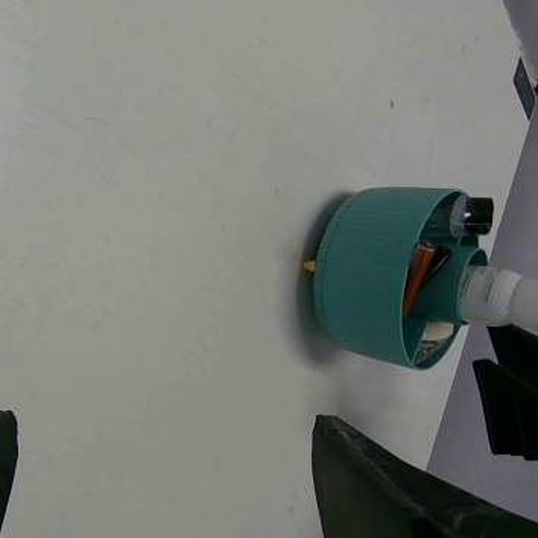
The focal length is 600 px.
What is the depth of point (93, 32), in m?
0.32
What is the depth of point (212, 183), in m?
0.41
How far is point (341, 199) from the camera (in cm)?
52.5
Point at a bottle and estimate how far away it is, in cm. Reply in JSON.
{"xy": [496, 298], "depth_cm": 43.8}
